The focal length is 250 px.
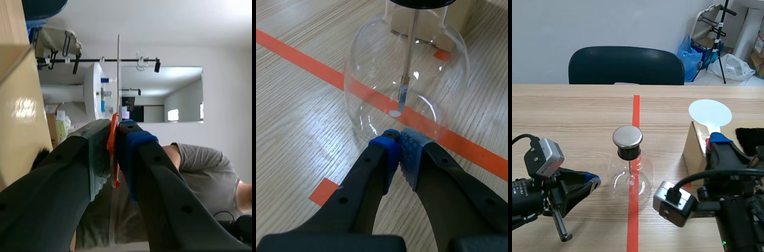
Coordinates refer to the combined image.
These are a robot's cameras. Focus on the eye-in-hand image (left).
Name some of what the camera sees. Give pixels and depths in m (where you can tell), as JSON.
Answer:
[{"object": "person", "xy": [218, 172], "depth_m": 1.012}, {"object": "disc", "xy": [119, 71]}]

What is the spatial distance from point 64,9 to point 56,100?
2.778 ft

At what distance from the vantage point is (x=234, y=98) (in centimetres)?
255.6

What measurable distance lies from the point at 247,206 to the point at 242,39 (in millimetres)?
1860

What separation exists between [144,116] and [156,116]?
5.88 inches

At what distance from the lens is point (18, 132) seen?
18.2 centimetres

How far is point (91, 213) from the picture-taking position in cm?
103.8

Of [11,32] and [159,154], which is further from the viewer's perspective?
[11,32]

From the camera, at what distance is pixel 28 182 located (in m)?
0.075

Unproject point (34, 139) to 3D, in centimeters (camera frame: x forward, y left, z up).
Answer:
(21.7, 7.7, -1.1)

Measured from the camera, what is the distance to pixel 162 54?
8.408 feet

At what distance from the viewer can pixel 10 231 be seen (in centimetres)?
5.8

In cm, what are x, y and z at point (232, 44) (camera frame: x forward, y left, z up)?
(245.6, -108.0, 82.1)

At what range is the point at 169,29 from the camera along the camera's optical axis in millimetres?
2154

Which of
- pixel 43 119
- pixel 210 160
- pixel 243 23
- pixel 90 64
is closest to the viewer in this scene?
pixel 43 119

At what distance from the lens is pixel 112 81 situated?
2.579 metres

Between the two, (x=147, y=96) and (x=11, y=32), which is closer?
(x=11, y=32)

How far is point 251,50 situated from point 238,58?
162 mm
